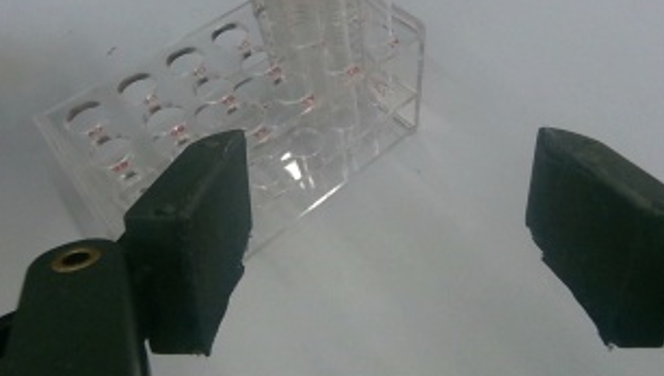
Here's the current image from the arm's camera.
How far from the point at (213, 288) is the point at (630, 37), in meters?
0.316 m.
the point at (213, 288) vs the point at (319, 11), which is further away
The point at (319, 11).
Of the two, the point at (16, 124) and the point at (213, 39), which is closest to the camera?
The point at (213, 39).
What's the camera's distance to the point at (537, 318), in meters?
0.202 m.
How far away from the viewer does the point at (630, 37) sit, in meters?
0.287 m.
Say how far the point at (319, 11) is from the point at (213, 39). (Unit: meters)
0.057 m.
Please report the distance between the lens and the point at (31, 115). (Unit: meters)
0.304 m.
